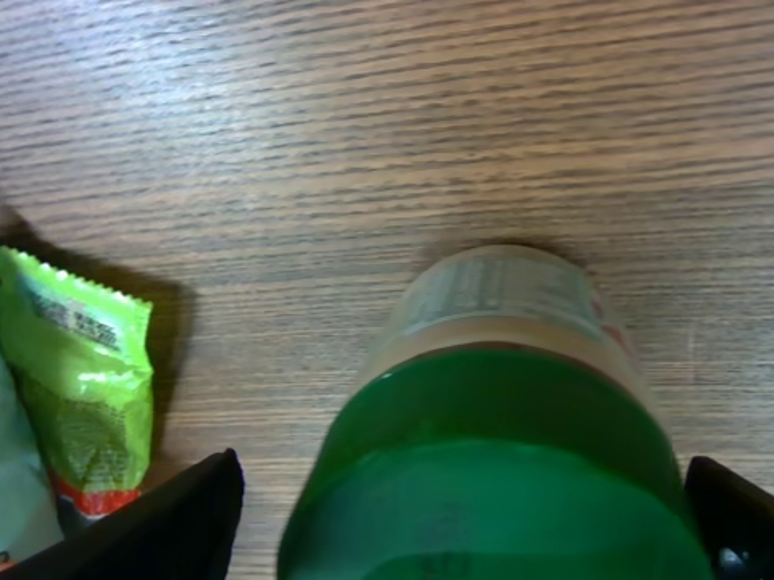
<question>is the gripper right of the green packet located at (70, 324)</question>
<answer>yes</answer>
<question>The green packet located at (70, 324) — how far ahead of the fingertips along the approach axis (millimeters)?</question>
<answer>65 millimeters</answer>
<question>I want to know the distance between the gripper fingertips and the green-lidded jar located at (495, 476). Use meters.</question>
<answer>0.032 meters</answer>
